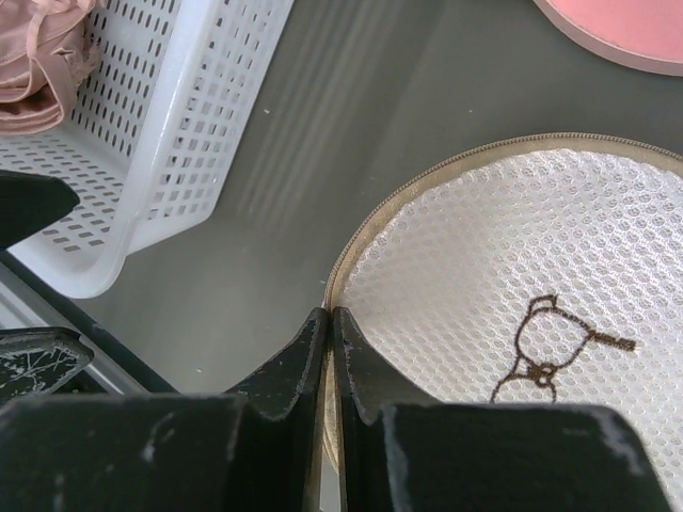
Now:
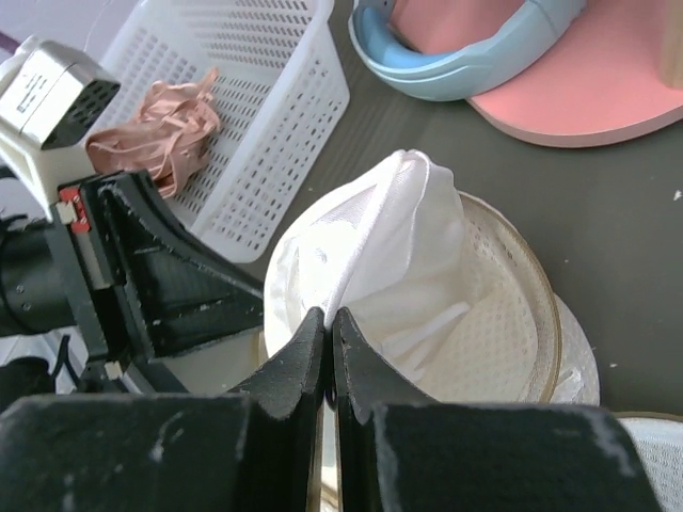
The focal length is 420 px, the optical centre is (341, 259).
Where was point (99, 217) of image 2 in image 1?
out of view
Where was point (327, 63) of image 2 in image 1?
out of view
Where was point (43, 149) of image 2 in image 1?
out of view
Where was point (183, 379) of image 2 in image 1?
[147, 358]
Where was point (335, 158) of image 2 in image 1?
[298, 60]
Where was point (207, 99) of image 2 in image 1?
out of view
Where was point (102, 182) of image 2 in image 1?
moved
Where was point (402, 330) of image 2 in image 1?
out of view
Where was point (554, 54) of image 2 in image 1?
out of view
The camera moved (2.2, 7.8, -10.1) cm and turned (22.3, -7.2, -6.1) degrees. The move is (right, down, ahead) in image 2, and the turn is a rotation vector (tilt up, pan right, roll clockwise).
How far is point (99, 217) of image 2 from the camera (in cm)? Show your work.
Same point in image 1: out of view, so can't triangulate
Estimated depth ~ 19.4 cm
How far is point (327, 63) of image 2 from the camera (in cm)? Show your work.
Same point in image 1: out of view, so can't triangulate
Estimated depth ~ 34.4 cm
